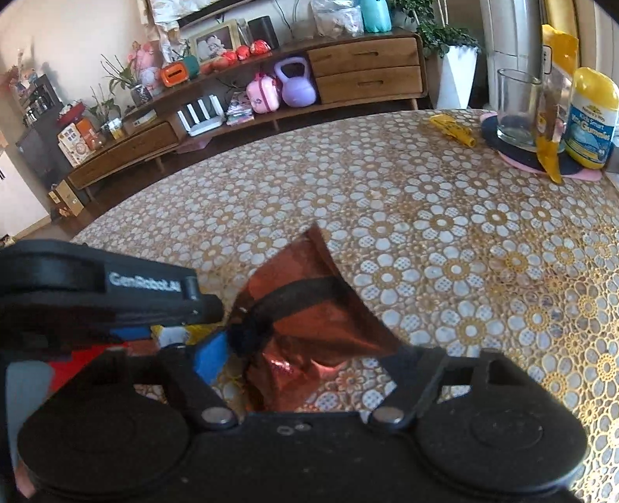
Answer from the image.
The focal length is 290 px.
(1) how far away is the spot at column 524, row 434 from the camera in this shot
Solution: 4 cm
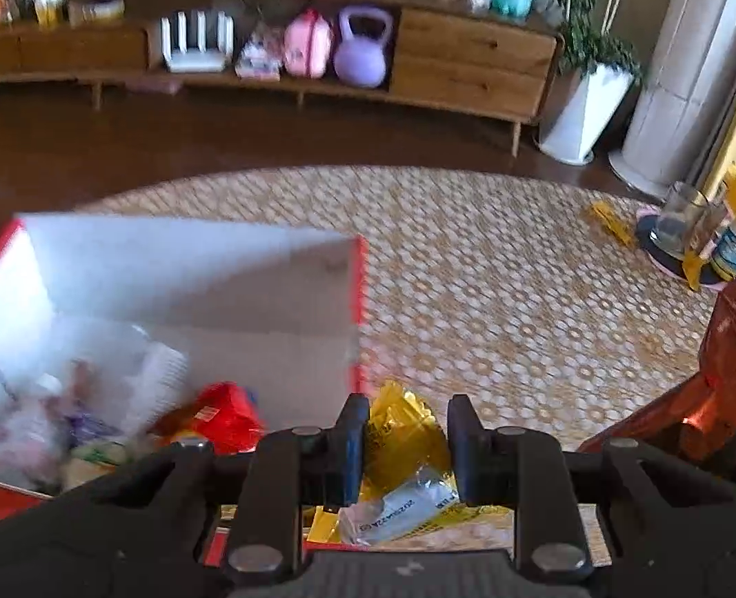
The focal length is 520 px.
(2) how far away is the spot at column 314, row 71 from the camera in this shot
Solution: 158 cm
